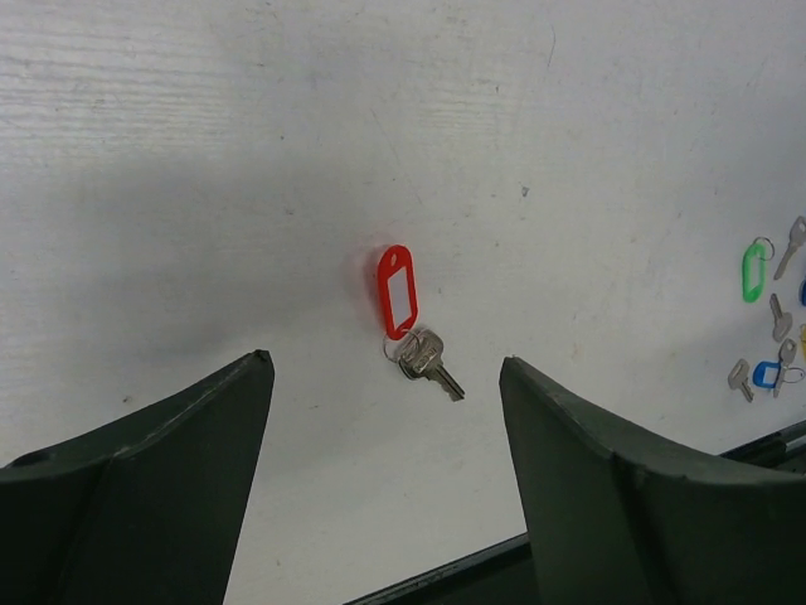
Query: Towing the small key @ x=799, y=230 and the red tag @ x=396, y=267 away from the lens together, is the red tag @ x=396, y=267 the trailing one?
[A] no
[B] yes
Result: B
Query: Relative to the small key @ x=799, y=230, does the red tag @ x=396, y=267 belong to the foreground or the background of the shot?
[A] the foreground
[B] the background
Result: A
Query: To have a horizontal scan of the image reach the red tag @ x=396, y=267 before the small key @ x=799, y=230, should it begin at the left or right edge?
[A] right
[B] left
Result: B
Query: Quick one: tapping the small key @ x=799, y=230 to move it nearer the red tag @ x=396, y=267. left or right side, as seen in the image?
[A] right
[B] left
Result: A
